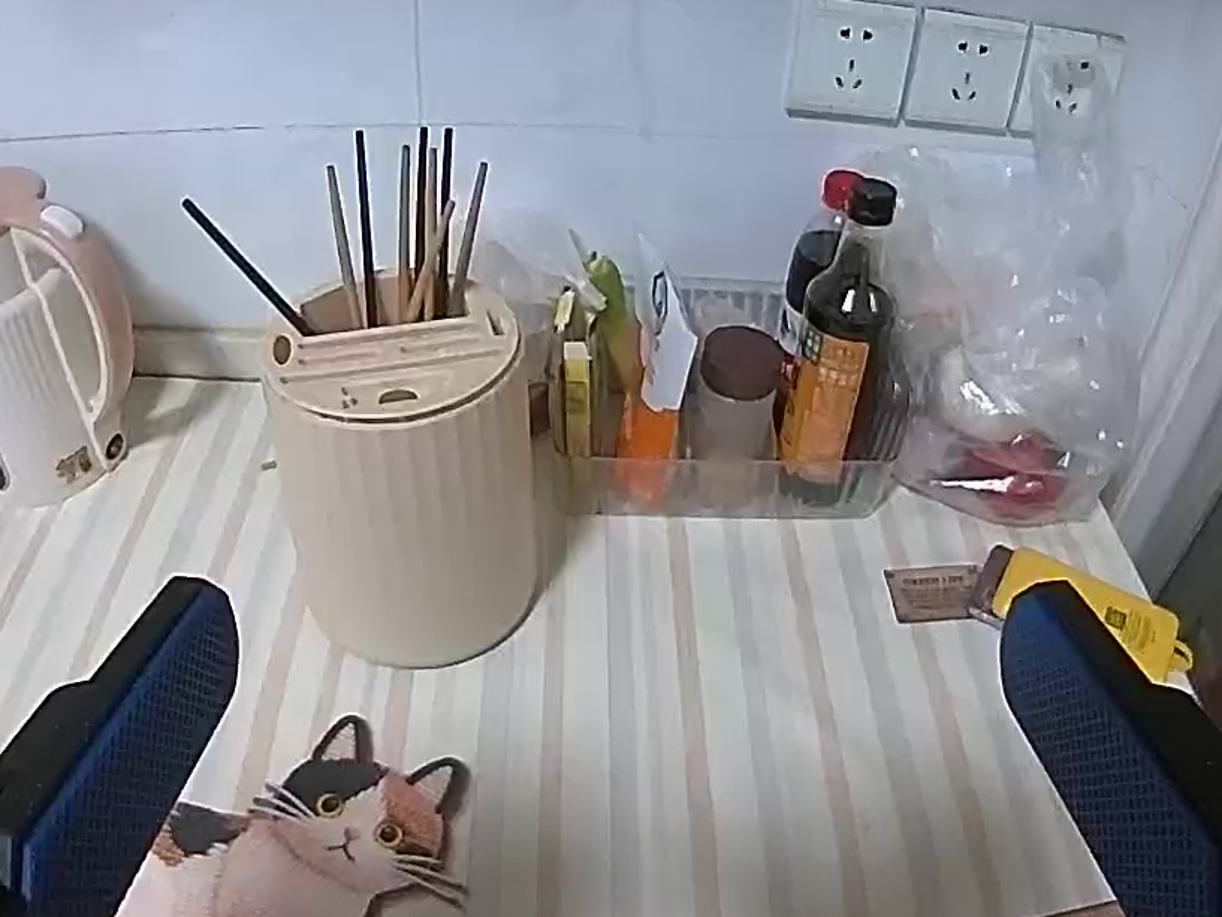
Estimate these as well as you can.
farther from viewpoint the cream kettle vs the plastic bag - The plastic bag
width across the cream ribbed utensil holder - 15.1 centimetres
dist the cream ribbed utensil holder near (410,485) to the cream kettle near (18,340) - 31.6 centimetres
